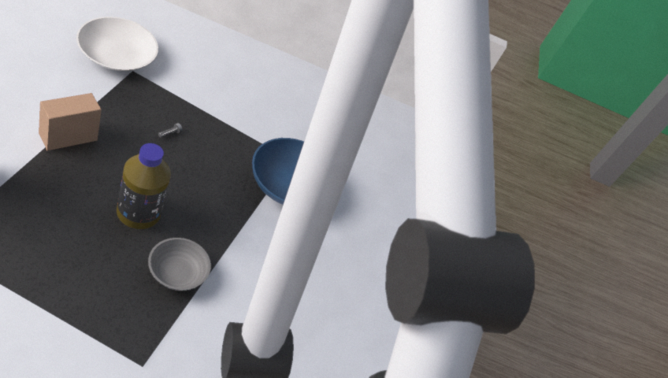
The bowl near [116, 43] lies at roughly 1.25 metres from the camera.
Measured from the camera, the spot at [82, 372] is 0.88 metres away.
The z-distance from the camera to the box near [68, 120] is 1.04 metres.
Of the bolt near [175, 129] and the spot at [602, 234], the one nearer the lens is the bolt near [175, 129].
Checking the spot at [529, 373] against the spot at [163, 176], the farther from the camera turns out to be the spot at [529, 373].
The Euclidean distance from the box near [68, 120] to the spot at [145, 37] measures 0.28 metres.
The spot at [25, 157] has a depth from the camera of 1.05 metres.
